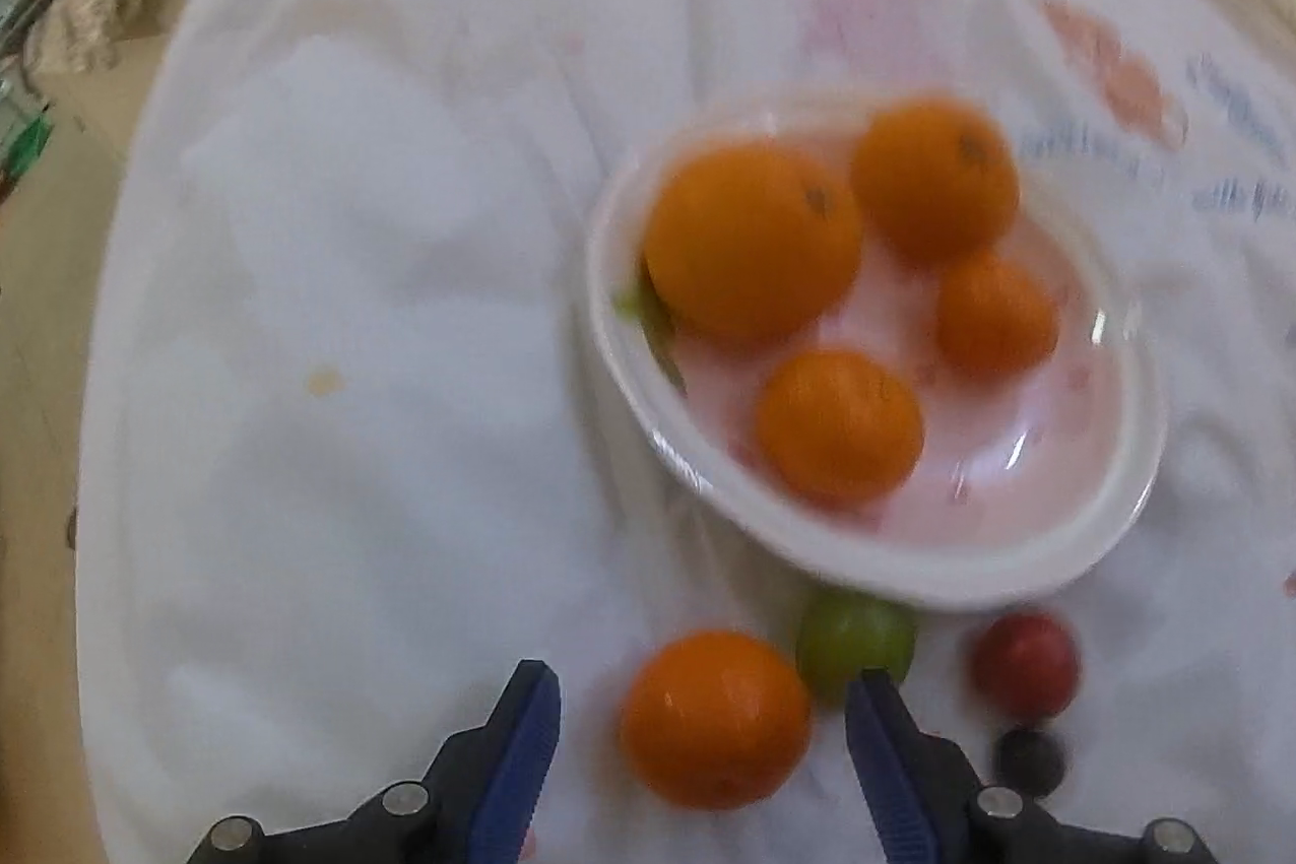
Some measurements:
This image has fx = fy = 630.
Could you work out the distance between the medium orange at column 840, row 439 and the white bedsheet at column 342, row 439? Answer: 4.9 inches.
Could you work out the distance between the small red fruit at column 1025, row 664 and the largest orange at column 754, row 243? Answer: 5.1 inches.
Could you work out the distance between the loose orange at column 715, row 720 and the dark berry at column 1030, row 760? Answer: 3.9 inches.
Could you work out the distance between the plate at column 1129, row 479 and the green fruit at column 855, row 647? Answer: 4.3 inches.
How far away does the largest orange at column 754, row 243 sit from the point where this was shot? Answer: 5.7 inches.
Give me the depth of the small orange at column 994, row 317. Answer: 6.6 inches.
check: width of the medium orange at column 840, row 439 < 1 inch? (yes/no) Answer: No.
